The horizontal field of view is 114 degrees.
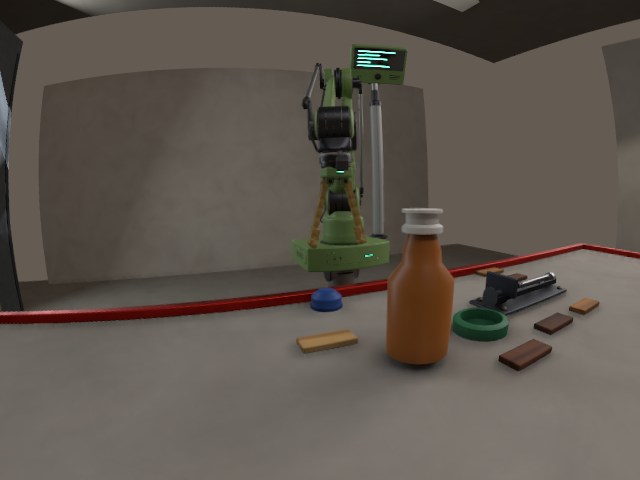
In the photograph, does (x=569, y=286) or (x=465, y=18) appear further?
(x=465, y=18)

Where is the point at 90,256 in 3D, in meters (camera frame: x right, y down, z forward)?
(-3.287, 0.236, 3.785)

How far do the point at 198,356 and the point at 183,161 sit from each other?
13.788 feet

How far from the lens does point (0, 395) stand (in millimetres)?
267

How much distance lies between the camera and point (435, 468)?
0.789ft

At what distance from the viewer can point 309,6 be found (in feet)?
8.461

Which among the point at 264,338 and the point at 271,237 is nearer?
the point at 264,338

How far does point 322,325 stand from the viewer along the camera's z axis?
0.621 m

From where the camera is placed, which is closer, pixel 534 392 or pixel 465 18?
pixel 534 392

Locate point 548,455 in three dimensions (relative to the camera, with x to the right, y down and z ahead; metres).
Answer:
(0.233, 0.220, 0.216)

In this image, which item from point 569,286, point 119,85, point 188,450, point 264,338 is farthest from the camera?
point 119,85

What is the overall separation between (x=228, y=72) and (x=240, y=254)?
269.9 cm

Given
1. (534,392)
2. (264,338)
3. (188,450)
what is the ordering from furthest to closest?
(264,338) → (534,392) → (188,450)

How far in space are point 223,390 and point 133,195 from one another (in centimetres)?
438.1

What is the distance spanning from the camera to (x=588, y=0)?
162.6 cm

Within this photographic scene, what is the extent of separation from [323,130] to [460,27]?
3431 mm

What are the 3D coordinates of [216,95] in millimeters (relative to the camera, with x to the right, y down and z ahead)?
(-1485, -2074, 4129)

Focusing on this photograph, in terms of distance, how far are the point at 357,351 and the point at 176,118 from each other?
447.4 centimetres

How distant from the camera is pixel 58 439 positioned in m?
0.234

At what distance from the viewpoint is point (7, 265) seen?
5.875ft

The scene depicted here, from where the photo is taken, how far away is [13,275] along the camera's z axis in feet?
6.143

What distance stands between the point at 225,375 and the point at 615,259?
151.5 centimetres

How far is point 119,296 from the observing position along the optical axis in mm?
3215
